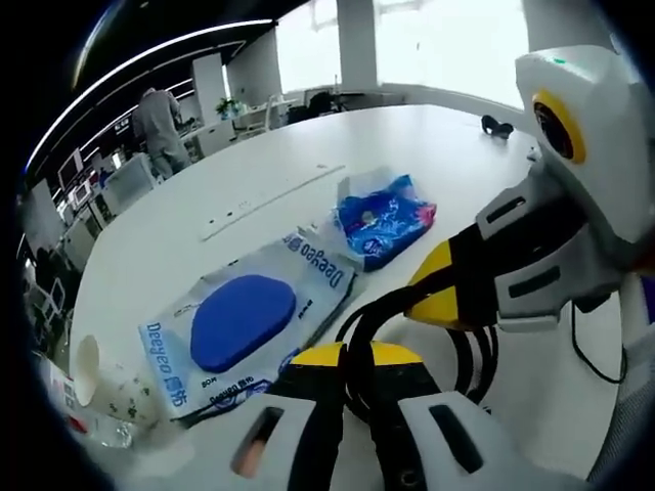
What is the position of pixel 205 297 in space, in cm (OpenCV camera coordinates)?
(-14.1, 4.4, 17.6)

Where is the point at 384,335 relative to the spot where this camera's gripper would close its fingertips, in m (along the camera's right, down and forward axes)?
(0.030, 0.015, 0.036)

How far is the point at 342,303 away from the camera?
185 millimetres

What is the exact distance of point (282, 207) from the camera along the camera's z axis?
1.000ft

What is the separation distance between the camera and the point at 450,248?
12.3 centimetres

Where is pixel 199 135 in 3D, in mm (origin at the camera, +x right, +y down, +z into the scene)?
(-1888, -1472, 1946)

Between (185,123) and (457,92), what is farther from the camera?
(185,123)

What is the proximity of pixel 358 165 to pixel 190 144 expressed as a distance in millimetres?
3158

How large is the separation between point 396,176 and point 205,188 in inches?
16.59

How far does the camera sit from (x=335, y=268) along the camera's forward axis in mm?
187

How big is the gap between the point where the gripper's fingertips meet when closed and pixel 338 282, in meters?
0.062

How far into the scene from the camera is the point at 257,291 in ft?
0.591

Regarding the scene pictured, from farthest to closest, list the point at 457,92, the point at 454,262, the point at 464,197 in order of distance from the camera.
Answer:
the point at 457,92 → the point at 464,197 → the point at 454,262

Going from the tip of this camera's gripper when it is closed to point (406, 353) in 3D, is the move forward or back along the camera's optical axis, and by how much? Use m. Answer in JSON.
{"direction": "back", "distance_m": 0.036}

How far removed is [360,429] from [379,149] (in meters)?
0.508

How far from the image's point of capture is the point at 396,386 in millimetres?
66

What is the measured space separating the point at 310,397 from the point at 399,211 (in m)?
0.226

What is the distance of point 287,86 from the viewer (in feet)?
10.146

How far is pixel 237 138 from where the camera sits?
2379 mm

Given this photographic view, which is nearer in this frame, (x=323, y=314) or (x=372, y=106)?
(x=323, y=314)

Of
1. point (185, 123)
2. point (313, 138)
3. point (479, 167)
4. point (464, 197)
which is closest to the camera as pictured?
point (464, 197)

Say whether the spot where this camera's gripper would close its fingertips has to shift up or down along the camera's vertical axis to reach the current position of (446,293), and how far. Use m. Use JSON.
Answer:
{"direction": "up", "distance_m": 0.028}

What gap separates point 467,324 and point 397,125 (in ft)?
2.555

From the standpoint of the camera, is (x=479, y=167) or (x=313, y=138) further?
(x=313, y=138)

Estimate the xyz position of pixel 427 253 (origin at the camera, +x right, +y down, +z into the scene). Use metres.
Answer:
(0.084, 0.001, 0.221)

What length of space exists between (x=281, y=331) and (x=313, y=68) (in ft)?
12.710

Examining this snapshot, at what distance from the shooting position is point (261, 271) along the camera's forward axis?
0.199m
